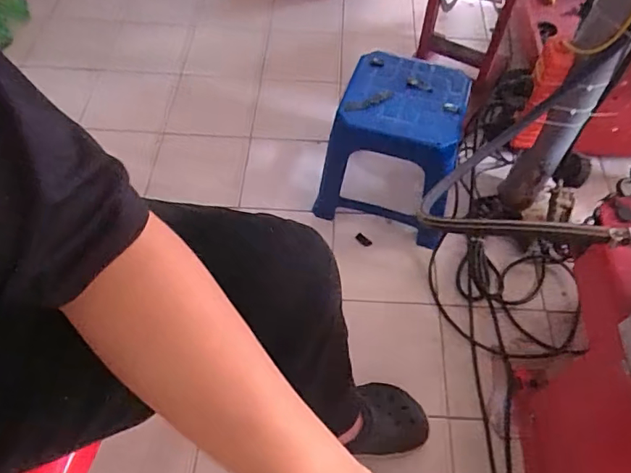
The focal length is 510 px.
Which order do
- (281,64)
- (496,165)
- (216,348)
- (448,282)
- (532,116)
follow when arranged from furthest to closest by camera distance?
(281,64) → (496,165) → (448,282) → (532,116) → (216,348)

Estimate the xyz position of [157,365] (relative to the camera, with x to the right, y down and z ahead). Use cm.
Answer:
(-8.9, 7.2, 29.3)

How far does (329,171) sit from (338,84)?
1.335ft

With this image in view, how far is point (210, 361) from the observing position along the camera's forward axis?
0.943 feet

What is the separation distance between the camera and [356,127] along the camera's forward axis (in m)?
0.871

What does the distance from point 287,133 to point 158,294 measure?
972 mm

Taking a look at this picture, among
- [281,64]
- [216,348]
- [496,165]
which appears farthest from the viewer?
[281,64]

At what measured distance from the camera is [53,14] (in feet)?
5.087

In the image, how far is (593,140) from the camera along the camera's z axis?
43.48 inches

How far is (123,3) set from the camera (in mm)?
1539

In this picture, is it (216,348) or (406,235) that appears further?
(406,235)

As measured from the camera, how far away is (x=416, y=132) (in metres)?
0.869

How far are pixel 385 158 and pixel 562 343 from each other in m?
0.495

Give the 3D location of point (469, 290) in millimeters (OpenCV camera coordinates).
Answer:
(295, 104, 979)

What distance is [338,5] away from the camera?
152.7 centimetres

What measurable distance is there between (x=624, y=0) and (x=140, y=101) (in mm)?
1084

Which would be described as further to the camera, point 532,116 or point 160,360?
point 532,116

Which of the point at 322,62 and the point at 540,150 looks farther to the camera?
the point at 322,62

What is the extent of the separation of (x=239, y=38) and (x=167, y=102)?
30.8cm

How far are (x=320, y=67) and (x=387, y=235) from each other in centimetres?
61.3

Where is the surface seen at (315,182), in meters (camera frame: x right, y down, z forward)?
(0.000, -0.131, 1.232)

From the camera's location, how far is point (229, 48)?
1.432 metres

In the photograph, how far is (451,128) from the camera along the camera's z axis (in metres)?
0.876
